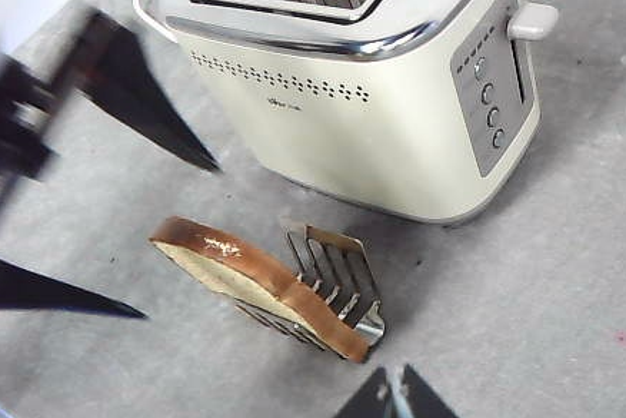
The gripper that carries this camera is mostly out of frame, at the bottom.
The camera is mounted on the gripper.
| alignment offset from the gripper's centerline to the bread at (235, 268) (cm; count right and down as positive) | -8.8, 6.1 |
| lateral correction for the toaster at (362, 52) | left |
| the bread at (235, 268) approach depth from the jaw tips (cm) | 22.3 |
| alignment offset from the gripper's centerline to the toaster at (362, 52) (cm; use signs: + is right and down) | -1.9, -4.8 |
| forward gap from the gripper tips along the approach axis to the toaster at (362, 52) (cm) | 28.2 |
